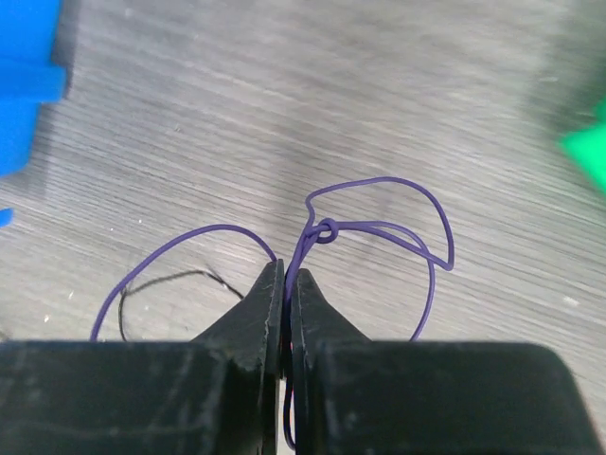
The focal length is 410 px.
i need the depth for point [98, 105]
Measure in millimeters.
about 192 mm

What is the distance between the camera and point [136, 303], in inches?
about 8.7 in

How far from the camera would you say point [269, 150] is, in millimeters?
about 193 mm

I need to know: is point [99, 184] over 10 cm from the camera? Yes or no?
yes

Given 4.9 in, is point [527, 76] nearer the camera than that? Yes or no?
no

